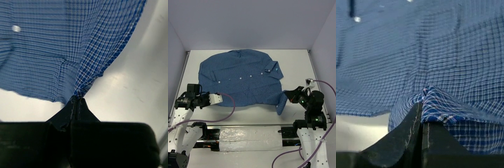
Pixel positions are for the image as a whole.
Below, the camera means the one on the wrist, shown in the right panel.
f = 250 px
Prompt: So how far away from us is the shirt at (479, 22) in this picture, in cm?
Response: 38.7 cm.

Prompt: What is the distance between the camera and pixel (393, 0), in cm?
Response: 55.7 cm.

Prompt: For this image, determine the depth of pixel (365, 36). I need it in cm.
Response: 58.7 cm.

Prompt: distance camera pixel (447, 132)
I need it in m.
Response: 0.098 m.

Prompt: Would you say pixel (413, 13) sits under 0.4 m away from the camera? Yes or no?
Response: No.

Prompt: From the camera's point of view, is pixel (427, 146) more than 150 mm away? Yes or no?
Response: No.

